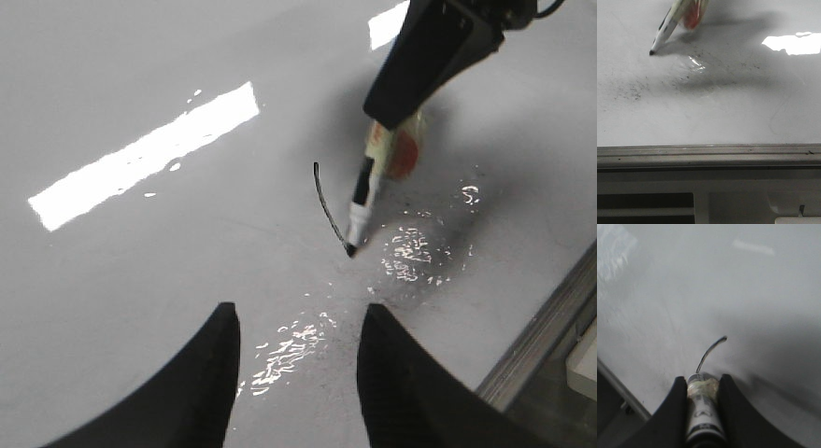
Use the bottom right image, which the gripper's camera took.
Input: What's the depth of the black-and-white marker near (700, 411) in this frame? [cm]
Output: 8.3
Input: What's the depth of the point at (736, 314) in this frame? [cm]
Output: 17.6
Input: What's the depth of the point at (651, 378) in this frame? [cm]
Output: 22.2
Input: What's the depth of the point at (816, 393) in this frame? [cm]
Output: 13.4
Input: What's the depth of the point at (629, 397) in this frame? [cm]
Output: 26.7
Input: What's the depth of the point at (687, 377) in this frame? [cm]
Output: 18.7
